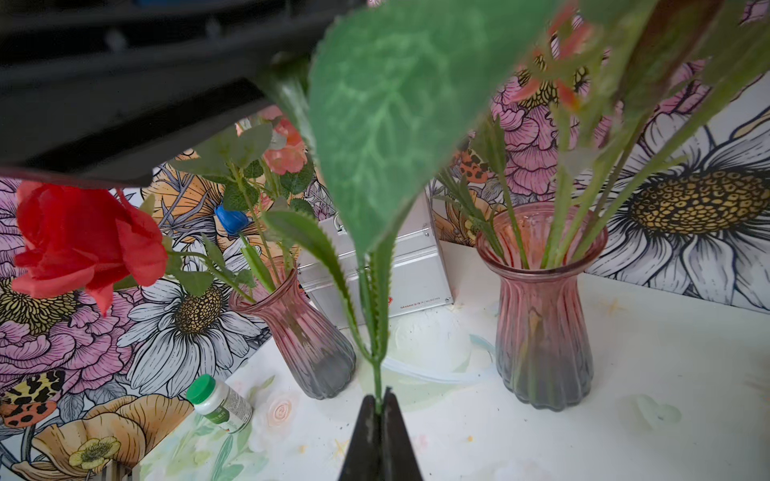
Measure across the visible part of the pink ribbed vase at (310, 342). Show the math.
True size ≈ 20.7 cm
Opposite edges: (260, 285), (347, 384)
Size in pixels = √((347 - 260)² + (384 - 285)²) = 132 px
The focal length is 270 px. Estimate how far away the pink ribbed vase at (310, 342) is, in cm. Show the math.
Depth = focal length · true size / size in pixels = 270 · 20.7 / 132 = 42.3 cm
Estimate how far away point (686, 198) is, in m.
0.308
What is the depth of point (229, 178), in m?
0.225
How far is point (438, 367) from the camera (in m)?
0.413
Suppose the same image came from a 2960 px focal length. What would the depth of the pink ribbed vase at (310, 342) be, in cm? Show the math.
Depth = focal length · true size / size in pixels = 2960 · 20.7 / 132 = 464.2 cm
